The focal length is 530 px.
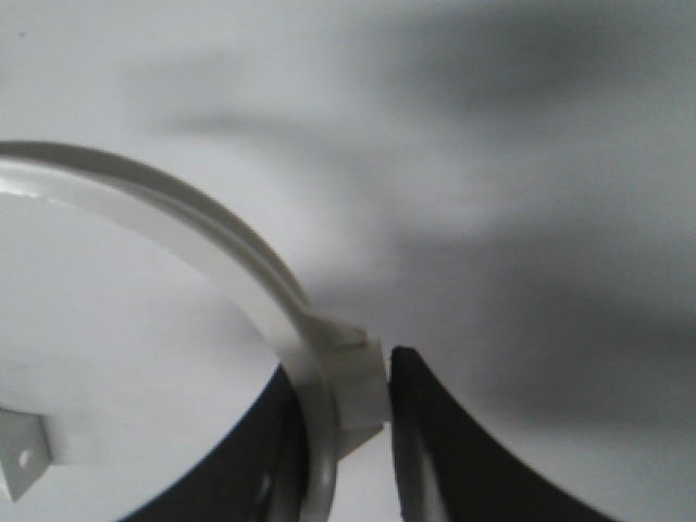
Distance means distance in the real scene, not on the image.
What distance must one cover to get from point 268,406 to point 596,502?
0.437ft

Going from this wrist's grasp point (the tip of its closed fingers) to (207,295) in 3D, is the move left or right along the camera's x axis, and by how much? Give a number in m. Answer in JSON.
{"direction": "left", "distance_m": 0.046}

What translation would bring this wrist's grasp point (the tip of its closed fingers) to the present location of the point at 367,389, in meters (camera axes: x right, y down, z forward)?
(0.001, -0.007, -0.023)

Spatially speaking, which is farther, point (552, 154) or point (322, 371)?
point (552, 154)

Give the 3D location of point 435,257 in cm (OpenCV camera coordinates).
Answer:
(2.6, 0.3, 15.5)

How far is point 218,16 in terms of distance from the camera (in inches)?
5.74

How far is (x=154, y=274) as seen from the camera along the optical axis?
6.63 inches

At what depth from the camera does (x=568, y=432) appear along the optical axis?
16.3cm

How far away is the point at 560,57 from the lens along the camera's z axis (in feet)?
0.448

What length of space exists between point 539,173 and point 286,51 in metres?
0.076

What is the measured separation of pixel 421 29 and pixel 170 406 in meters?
0.141

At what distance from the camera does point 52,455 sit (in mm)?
192

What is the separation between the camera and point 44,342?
0.180m

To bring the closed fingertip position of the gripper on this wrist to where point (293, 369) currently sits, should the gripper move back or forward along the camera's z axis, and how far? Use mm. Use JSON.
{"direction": "back", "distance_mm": 27}

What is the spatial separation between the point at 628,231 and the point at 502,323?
4.2 centimetres

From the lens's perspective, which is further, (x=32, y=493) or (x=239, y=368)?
(x=32, y=493)

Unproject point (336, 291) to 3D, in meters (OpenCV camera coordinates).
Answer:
(-0.002, 0.013, 0.162)

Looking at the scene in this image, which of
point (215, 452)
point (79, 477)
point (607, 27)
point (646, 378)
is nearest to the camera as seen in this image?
point (215, 452)

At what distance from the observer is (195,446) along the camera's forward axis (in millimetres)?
183

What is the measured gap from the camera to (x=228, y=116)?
152mm

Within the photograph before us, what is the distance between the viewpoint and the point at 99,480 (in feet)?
0.630

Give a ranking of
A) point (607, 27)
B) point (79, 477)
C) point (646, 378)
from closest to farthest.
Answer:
point (607, 27) < point (646, 378) < point (79, 477)

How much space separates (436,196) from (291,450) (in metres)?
0.091

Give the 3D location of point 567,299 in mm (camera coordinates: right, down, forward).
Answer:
(63, 14, 152)

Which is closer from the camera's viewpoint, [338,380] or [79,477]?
[338,380]

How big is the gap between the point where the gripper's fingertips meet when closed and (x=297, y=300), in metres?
0.035

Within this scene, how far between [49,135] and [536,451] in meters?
0.176
